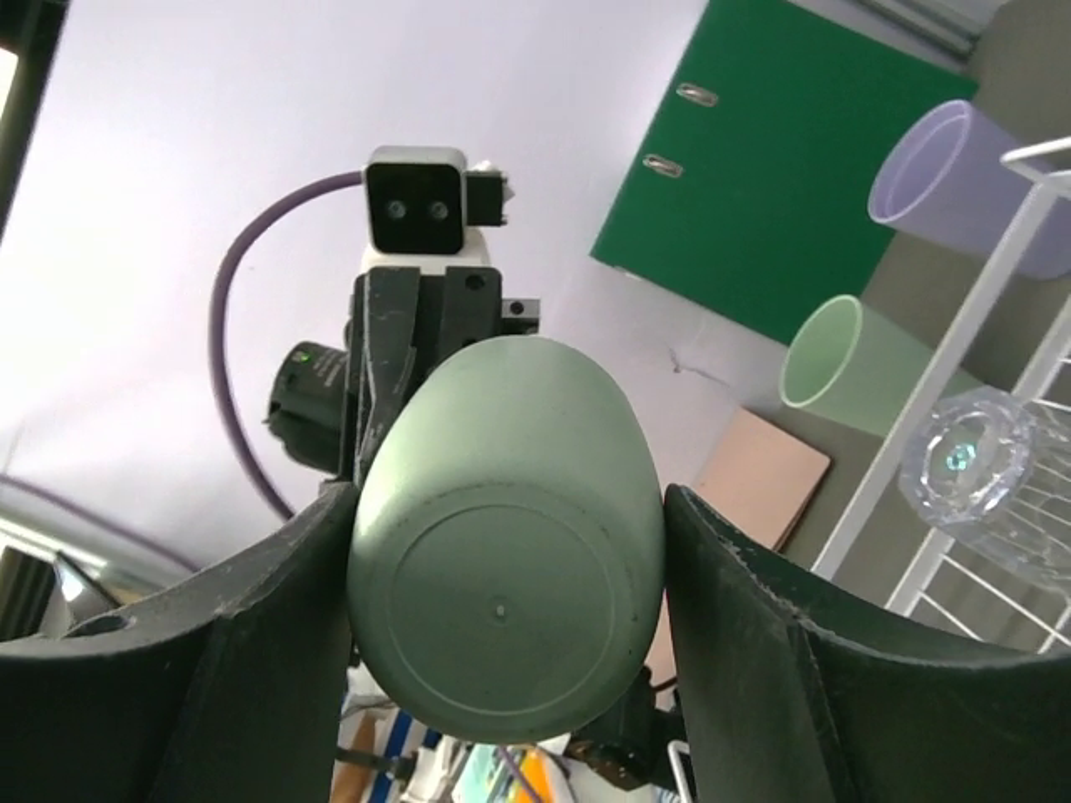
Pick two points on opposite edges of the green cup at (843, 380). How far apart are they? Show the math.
True span ~ 7.7 cm
Edges: (823, 416), (881, 316)
Span in pixels = sqrt((881 - 823)**2 + (416 - 316)**2) = 116 px
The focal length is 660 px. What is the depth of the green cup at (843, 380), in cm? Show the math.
Distance = focal length * true span / span in pixels = 660 * 7.7 / 116 = 43.8 cm
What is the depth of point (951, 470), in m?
0.295
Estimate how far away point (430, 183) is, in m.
0.268
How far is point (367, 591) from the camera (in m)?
0.105
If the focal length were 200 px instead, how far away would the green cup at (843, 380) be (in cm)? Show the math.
Distance = focal length * true span / span in pixels = 200 * 7.7 / 116 = 13.3 cm
